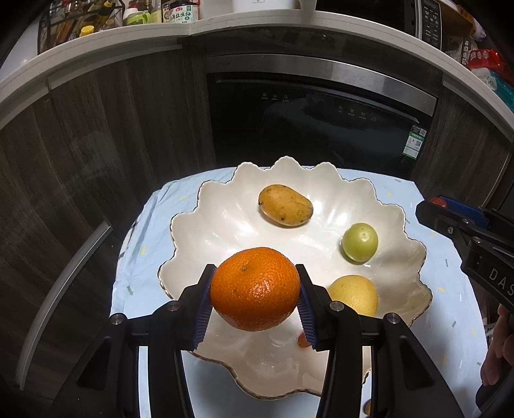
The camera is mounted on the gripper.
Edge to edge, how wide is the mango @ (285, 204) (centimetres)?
5.1
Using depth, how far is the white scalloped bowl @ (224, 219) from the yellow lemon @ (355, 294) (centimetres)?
17.0
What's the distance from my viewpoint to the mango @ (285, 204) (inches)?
9.6
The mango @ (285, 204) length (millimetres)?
73
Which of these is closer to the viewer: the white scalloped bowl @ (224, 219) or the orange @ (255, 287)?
orange
